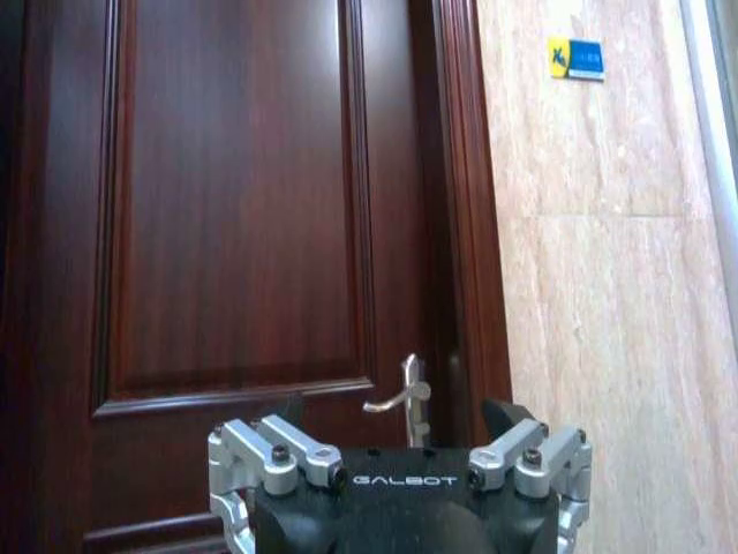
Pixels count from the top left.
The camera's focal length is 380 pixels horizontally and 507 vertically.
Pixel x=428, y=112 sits 703 mm from the camera.
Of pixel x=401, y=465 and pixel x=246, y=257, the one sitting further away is pixel x=246, y=257.
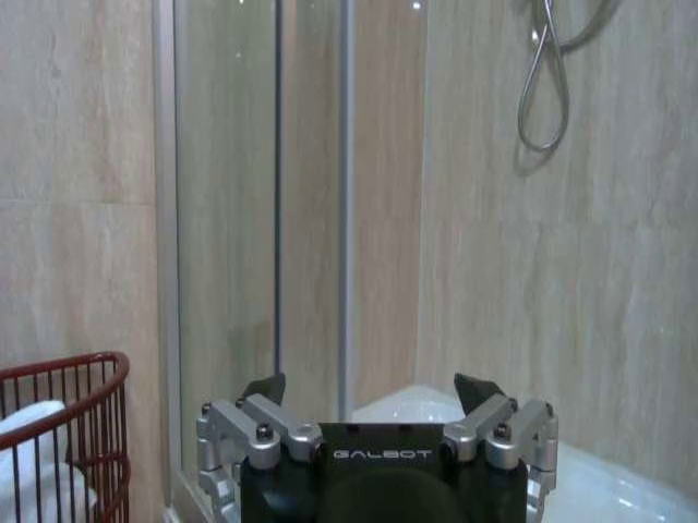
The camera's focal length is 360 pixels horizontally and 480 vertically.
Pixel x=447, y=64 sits 1152 mm from the camera.
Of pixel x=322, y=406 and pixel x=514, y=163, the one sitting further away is pixel x=514, y=163.
